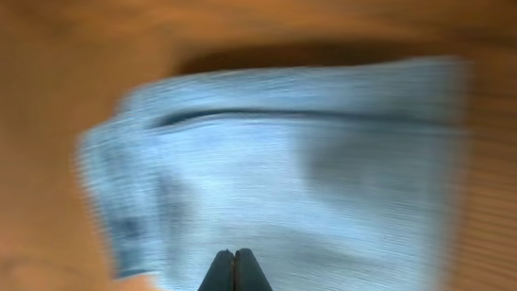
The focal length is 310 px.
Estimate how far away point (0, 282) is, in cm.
29.4
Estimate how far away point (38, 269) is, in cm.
26.4
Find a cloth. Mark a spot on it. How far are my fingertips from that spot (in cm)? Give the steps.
Where the fingertips would meet: at (229, 272), depth ~ 9.5 cm
Cloth: at (288, 162), depth ~ 15.1 cm
Forward = object depth - fingertip depth = 15.1 - 9.5 = 5.6 cm
Right of the fingertips ~ 2.9 cm
Down from the fingertips ~ -3.3 cm
Straight-line distance = sqrt(forward**2 + right**2 + down**2) = sqrt(5.6**2 + 2.9**2 + (-3.3)**2) = 7.1 cm
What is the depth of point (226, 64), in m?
0.152
